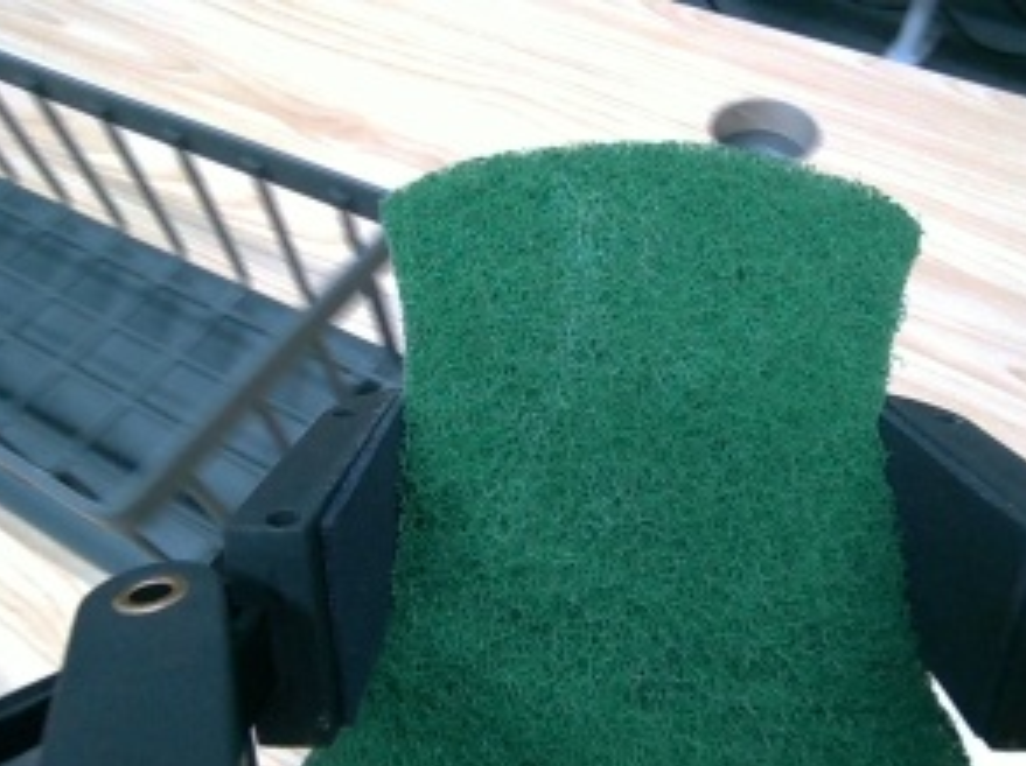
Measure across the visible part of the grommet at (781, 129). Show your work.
Actual size ≈ 5.0 cm
Opposite edges: (715, 114), (820, 139)
Apparent size = √((820 − 715)² + (139 − 114)²) = 108 px
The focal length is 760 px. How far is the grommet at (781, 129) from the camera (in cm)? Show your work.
Distance from the camera = focal length × actual size ÷ apparent size = 760 × 5.0 ÷ 108 = 35.2 cm
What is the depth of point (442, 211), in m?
0.09
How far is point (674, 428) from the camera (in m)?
0.08
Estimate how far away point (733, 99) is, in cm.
36.2
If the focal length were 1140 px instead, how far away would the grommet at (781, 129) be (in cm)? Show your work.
Distance from the camera = focal length × actual size ÷ apparent size = 1140 × 5.0 ÷ 108 = 52.8 cm
